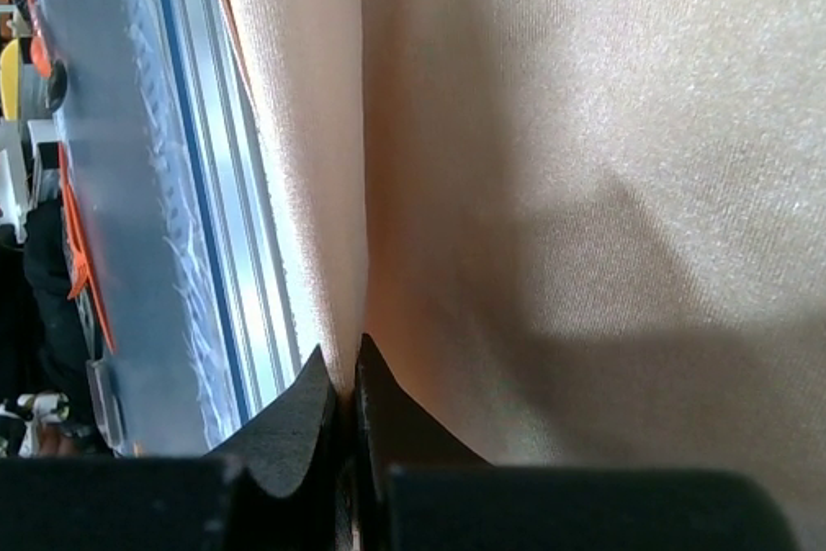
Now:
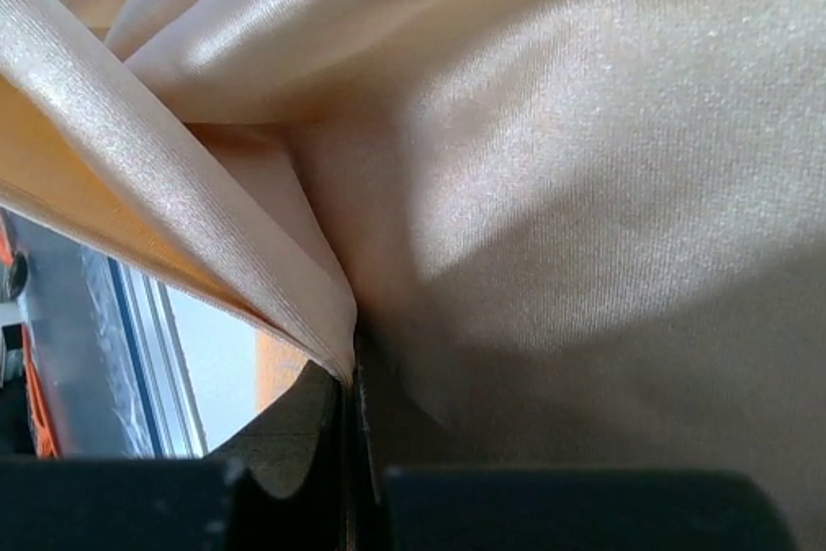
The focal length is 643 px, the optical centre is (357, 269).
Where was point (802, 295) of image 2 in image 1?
out of view
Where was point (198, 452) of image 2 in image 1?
[274, 291]
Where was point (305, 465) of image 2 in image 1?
on the gripper
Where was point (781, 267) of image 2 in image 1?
out of view
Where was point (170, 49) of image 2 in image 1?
out of view
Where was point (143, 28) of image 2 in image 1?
out of view
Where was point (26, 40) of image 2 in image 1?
out of view
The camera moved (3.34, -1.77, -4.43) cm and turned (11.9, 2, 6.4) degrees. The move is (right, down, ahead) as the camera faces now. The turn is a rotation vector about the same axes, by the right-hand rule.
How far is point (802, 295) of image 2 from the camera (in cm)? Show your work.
In image 1: out of view, so can't triangulate
Depth ~ 7.4 cm
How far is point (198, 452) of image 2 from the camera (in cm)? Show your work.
In image 1: (274, 291)
Lens distortion: small
With the camera's turn undone = (274, 291) rotated by (-11.9, -2, -6.4) degrees = (259, 439)
Shift in x = 259 - 198 = 61 px
Pixels from centre = 259 - 357 = -98 px
Depth = (focal length * move right - pixels from centre * move ahead) / shift = (643 * 3.34 - (-98) * (-4.43)) / 61 = (2147.62 - 434.14) / 61 = 1713.48 / 61 = 28.1 cm
